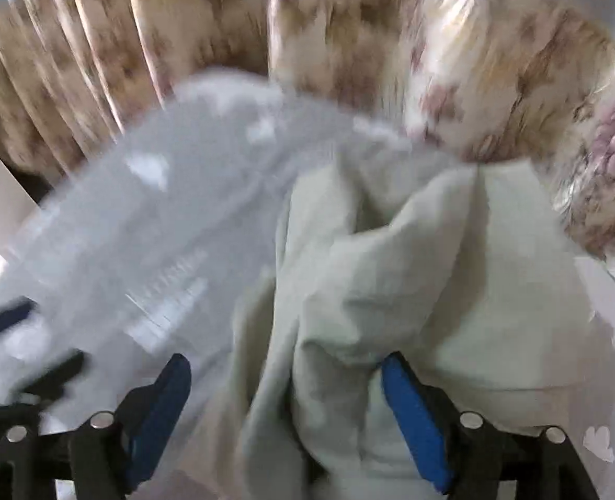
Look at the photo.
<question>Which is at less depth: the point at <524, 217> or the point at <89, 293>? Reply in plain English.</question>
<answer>The point at <524, 217>, I think.</answer>
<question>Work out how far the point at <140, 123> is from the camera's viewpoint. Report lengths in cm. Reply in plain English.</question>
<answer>Estimated at 36.9cm.</answer>
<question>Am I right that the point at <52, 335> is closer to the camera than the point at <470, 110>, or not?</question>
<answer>yes</answer>
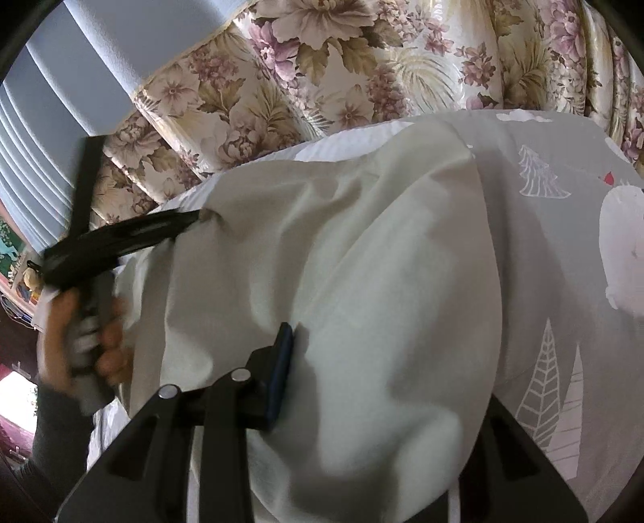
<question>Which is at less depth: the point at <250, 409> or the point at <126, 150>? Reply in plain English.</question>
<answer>The point at <250, 409>, I think.</answer>
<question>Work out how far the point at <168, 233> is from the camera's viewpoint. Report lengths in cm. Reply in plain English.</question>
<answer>Estimated at 21.2cm.</answer>
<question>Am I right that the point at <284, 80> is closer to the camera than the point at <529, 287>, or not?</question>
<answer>no</answer>
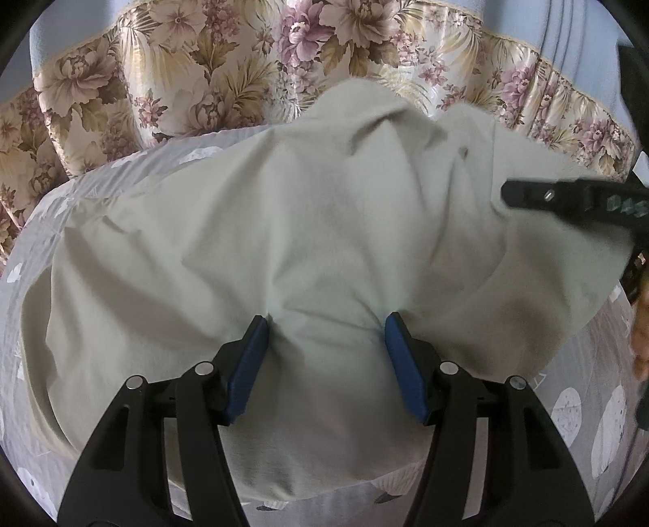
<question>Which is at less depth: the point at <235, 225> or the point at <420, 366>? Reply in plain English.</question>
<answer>The point at <420, 366>, I think.</answer>
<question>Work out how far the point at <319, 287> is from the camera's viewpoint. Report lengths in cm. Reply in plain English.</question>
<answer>Estimated at 11.7cm.</answer>
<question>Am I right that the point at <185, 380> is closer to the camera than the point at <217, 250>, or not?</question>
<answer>yes</answer>
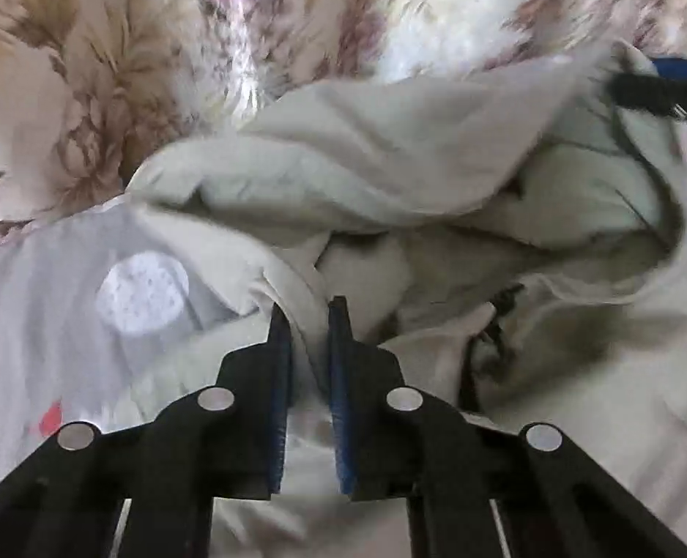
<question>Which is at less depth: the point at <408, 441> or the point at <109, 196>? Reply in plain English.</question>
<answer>The point at <408, 441>, I think.</answer>
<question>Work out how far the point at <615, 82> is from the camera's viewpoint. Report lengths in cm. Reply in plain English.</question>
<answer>Estimated at 15.6cm.</answer>
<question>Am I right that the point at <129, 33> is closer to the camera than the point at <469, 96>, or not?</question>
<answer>no</answer>
